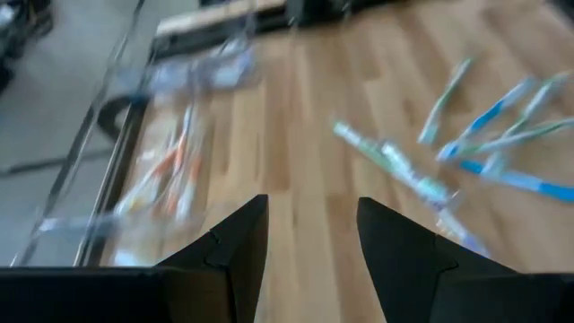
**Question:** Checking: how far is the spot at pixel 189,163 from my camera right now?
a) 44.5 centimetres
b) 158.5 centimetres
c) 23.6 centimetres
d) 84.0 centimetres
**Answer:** a

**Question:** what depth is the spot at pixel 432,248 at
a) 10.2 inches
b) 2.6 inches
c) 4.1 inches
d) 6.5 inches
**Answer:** b

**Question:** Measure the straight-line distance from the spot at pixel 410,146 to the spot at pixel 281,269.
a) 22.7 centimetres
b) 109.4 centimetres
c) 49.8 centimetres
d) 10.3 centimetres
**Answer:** a

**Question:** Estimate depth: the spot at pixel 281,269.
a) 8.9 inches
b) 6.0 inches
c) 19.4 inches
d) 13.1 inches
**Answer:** d

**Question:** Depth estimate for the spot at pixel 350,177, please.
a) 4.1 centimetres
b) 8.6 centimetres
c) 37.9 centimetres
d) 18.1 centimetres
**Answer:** c

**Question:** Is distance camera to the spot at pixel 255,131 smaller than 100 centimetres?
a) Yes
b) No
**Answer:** a

